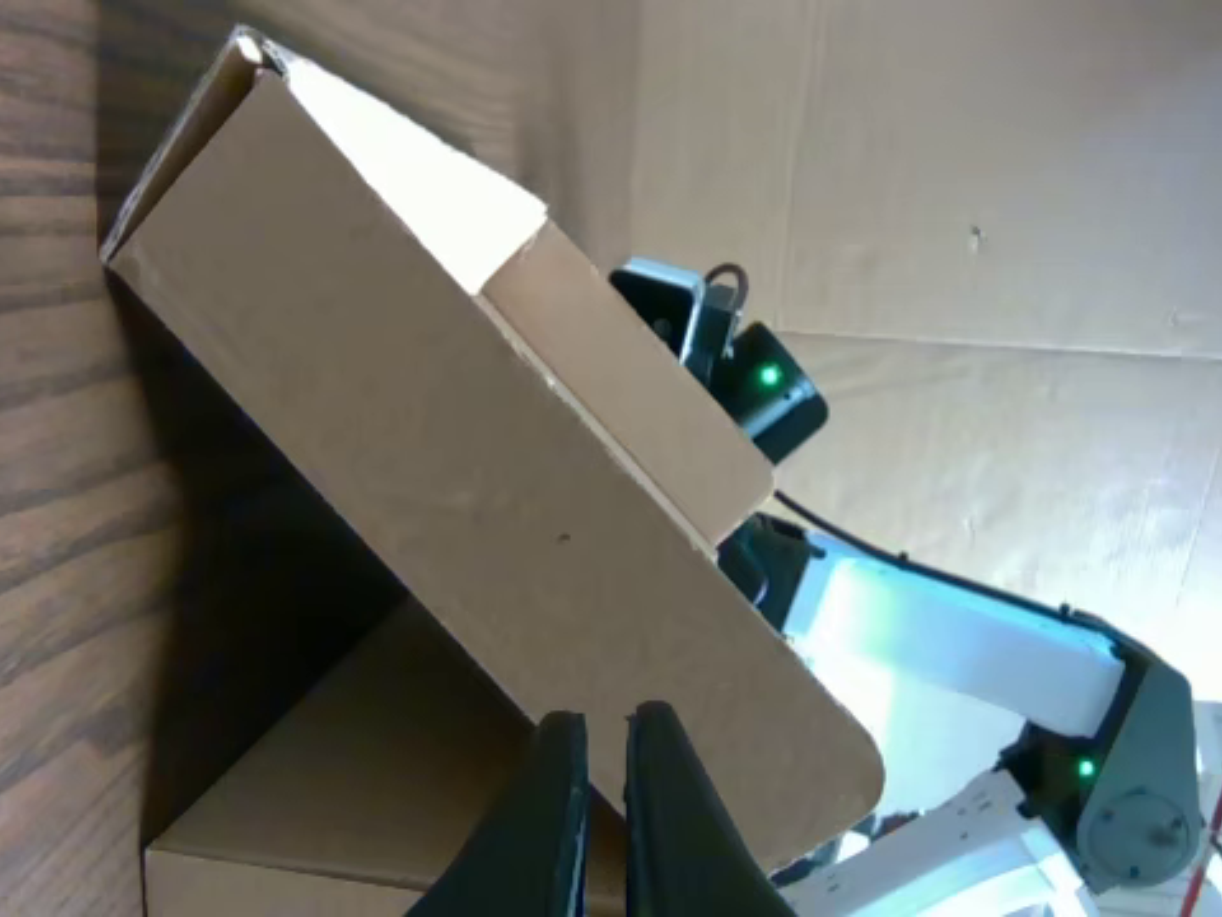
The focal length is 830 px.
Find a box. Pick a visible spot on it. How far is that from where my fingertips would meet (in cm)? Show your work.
Where the fingertips would meet: pixel (587, 752), depth ≈ 9.5 cm
Box: pixel (367, 281), depth ≈ 11.5 cm
Ahead = object depth − fingertip depth = 11.5 − 9.5 = 2.0 cm
Right of the fingertips ≈ -3.1 cm
Down from the fingertips ≈ -5.8 cm
Straight-line distance = √(ahead² + right² + down²) = √(2.0² + (-3.1)² + (-5.8)²) = 6.9 cm
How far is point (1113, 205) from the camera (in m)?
0.840
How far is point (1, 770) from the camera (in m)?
0.110
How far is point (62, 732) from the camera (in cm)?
12.0
